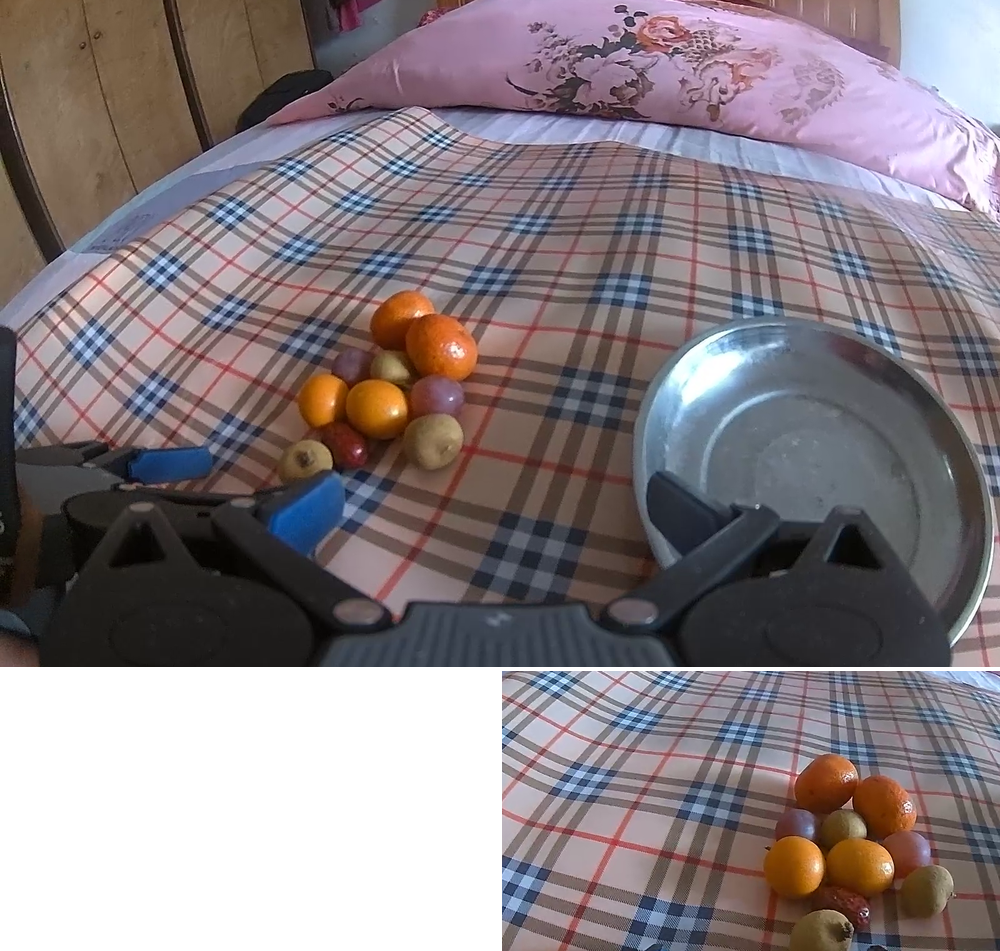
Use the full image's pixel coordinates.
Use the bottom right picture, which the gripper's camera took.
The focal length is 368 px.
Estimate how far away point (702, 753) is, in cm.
27.9
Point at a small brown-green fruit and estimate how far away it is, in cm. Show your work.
Location: (821, 942)
Endpoints: (790, 934), (849, 947)
Size in the image = √((849 − 790)² + (947 − 934)²) = 60 px
Actual size ≈ 2.7 cm
Depth = focal length × actual size ÷ size in the image = 368 × 2.7 ÷ 60 = 16.6 cm
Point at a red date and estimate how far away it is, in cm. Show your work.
Location: (847, 906)
Endpoints: (815, 893), (870, 918)
Size in the image = √((870 − 815)² + (918 − 893)²) = 60 px
Actual size ≈ 3.1 cm
Depth = focal length × actual size ÷ size in the image = 368 × 3.1 ÷ 60 = 19.0 cm
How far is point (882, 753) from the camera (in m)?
0.31
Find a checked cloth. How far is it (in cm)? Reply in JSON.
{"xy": [593, 797], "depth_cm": 23.1}
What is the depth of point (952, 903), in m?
0.20
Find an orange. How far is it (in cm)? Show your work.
Location: (794, 867)
Endpoints: (771, 846), (817, 888)
Size in the image = √((817 − 771)² + (888 − 846)²) = 62 px
Actual size ≈ 3.1 cm
Depth = focal length × actual size ÷ size in the image = 368 × 3.1 ÷ 62 = 18.4 cm
